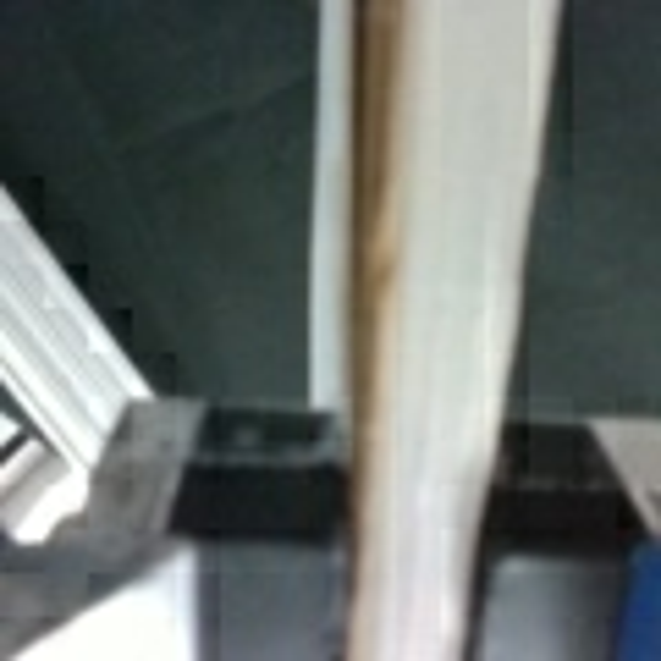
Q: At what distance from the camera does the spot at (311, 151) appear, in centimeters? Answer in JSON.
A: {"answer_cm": 52}
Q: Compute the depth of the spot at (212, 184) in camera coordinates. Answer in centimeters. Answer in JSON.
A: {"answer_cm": 57}
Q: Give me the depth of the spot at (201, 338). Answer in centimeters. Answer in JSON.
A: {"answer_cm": 69}
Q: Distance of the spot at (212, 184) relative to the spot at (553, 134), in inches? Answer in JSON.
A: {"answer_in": 9}
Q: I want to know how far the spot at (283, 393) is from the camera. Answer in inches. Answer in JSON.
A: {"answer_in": 27}
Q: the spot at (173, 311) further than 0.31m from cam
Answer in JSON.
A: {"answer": true}
